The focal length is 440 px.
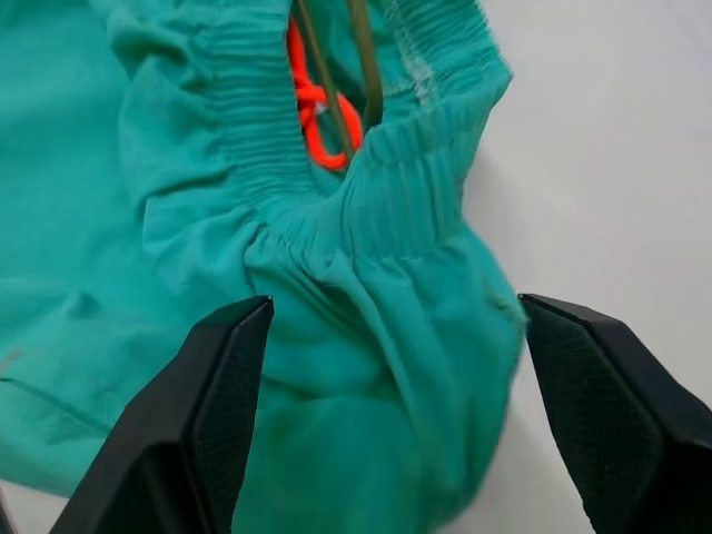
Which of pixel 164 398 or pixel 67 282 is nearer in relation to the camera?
pixel 164 398

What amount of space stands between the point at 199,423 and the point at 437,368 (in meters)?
0.05

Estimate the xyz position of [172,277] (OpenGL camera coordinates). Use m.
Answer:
(-0.049, -0.003, -0.118)

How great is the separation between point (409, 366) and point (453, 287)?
2.0 centimetres

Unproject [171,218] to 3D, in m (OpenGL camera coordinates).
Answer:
(-0.052, 0.014, -0.125)

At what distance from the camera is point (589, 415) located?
75mm

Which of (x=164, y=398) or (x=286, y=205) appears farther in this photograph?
(x=286, y=205)

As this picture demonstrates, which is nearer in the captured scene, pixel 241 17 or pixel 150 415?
pixel 150 415

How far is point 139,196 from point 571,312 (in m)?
0.12

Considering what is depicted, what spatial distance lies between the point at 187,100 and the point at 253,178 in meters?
0.03

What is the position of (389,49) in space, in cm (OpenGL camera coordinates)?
(1.1, 6.6, -13.1)

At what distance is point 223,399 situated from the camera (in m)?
0.07

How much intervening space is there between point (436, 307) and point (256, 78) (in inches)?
3.49

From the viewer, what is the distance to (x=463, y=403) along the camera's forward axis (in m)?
0.10

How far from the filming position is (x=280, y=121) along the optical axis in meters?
0.14

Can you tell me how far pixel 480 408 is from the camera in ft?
0.33

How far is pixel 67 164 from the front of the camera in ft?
0.47

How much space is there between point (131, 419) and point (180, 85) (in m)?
0.10

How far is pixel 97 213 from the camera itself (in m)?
0.14

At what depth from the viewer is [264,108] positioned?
0.13m

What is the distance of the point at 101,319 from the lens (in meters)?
0.12
